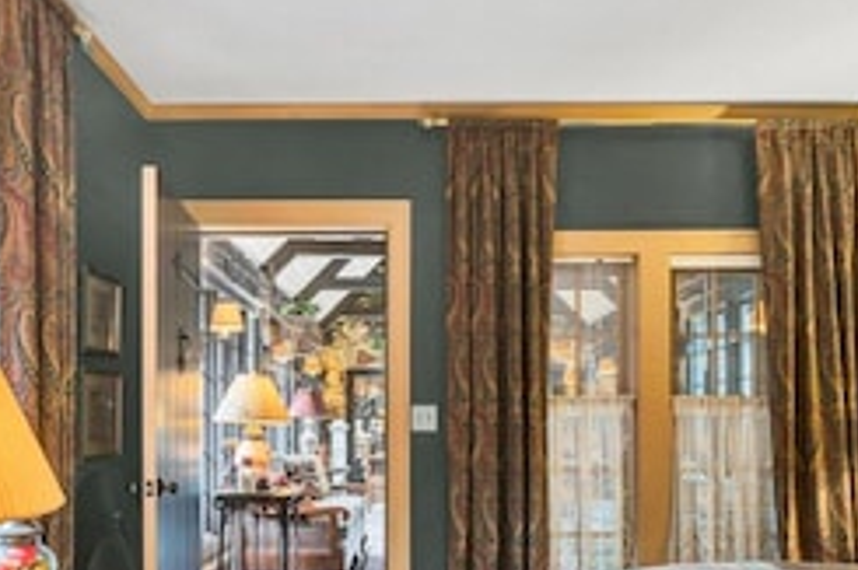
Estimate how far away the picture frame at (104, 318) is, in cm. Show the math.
Endpoints: (100, 275), (98, 354)
True size ≈ 31.0 cm
Size in pixels = √((100 - 98)² + (354 - 275)²) = 79 px
Focal length ≈ 860 px
Depth = focal length · true size / size in pixels = 860 · 31.0 / 79 = 337.5 cm
